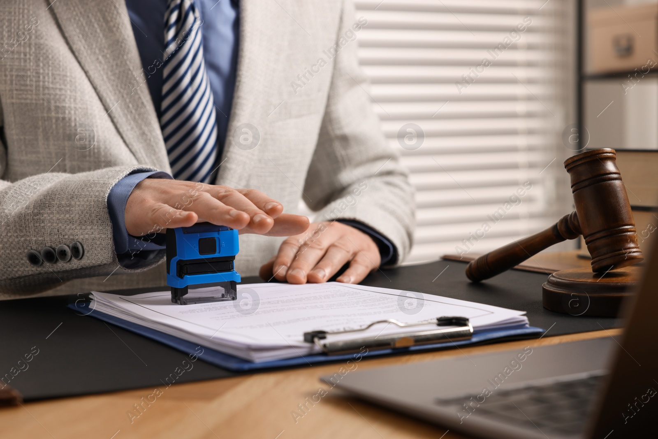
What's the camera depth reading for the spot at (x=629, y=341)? 45.1 cm
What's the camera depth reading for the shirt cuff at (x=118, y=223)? 78.7 cm
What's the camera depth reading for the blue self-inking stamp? 71.5 cm
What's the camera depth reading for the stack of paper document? 66.4 cm
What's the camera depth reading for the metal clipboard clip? 60.5 cm
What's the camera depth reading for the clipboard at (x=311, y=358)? 59.4 cm
